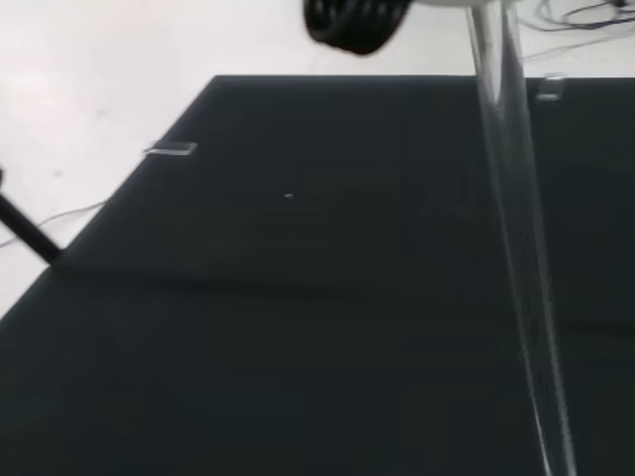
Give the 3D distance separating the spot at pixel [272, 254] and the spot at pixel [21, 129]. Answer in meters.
2.16m.
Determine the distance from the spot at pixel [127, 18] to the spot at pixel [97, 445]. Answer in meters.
2.86m.
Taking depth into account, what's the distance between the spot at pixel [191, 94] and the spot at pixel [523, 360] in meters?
2.23m.
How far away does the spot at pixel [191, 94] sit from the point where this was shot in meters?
2.68m.
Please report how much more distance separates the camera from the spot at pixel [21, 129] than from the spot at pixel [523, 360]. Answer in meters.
2.10m.
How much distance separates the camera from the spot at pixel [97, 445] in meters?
0.55m.
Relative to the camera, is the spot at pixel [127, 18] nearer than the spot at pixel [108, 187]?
No.
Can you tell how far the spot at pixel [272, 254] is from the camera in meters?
0.69m.
